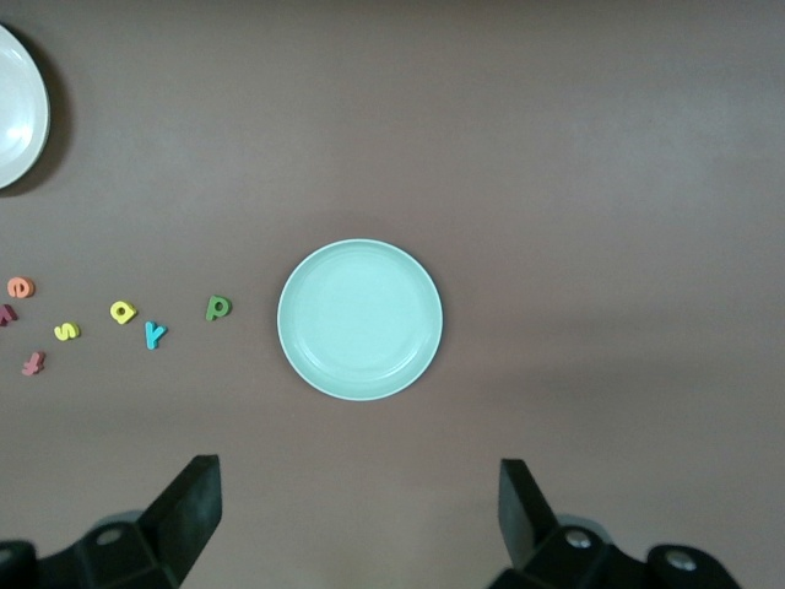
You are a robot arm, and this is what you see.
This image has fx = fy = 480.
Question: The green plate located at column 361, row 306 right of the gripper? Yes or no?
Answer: no

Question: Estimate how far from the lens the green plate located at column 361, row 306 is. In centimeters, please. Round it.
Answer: 59cm

